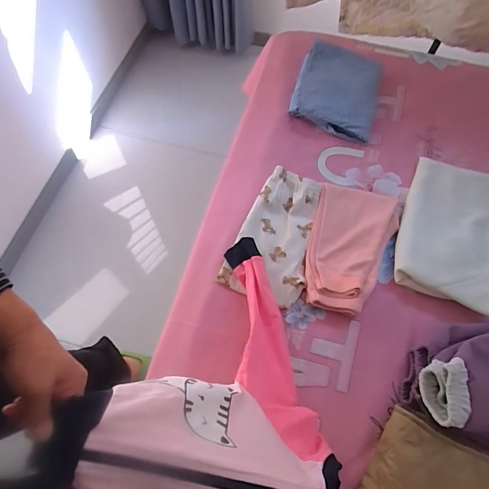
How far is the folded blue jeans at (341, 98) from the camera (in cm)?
85.0
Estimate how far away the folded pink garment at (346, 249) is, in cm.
68.4
